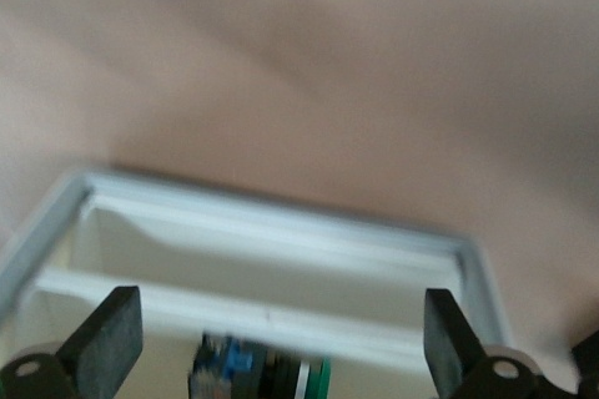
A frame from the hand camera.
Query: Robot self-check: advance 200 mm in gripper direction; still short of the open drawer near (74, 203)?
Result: No.
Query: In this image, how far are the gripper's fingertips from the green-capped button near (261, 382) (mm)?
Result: 133
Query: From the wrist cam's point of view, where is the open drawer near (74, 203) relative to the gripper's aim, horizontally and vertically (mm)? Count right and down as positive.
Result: -143, -4
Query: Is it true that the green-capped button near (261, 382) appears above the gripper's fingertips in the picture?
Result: No.
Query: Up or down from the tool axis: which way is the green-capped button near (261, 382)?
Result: down
